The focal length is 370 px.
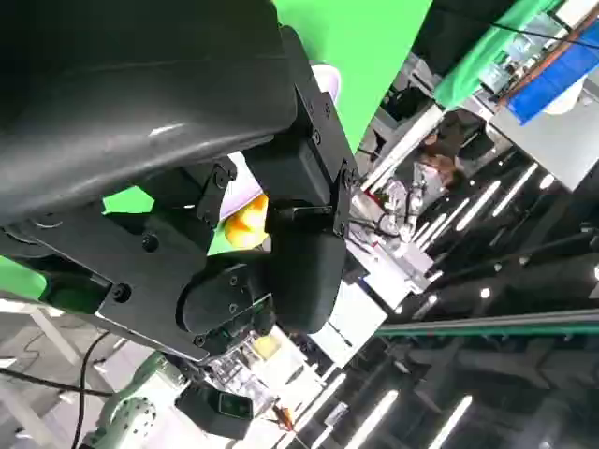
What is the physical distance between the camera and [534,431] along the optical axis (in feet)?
8.968

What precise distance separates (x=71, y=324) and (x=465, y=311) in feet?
13.565

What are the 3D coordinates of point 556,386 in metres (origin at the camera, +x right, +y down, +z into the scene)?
(1.968, 1.264, 2.846)

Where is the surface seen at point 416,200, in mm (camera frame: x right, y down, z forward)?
(752, -172, 2491)

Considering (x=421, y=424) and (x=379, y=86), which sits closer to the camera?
(x=379, y=86)

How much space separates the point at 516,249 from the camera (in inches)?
179.28

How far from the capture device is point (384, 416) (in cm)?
432.4

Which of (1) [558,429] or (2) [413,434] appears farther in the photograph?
(2) [413,434]

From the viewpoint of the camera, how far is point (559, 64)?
2.698ft

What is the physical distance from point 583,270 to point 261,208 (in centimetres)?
399.5

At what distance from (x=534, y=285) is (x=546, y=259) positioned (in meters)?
0.339

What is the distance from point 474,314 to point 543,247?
3.579ft

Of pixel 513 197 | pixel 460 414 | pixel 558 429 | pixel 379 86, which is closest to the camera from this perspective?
pixel 379 86

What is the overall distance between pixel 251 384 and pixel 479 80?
2060 millimetres

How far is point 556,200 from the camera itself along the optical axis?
4.528 meters

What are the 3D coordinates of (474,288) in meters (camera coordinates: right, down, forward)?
(2.151, 0.795, 4.636)

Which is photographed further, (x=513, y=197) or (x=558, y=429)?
(x=513, y=197)

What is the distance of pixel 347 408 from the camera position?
16.654 ft

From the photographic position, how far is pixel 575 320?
9.467ft

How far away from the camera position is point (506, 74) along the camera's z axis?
2.832 ft

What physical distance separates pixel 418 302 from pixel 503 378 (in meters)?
2.077

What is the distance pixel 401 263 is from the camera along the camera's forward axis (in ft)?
8.438

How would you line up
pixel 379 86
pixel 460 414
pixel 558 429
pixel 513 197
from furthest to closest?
1. pixel 513 197
2. pixel 460 414
3. pixel 558 429
4. pixel 379 86
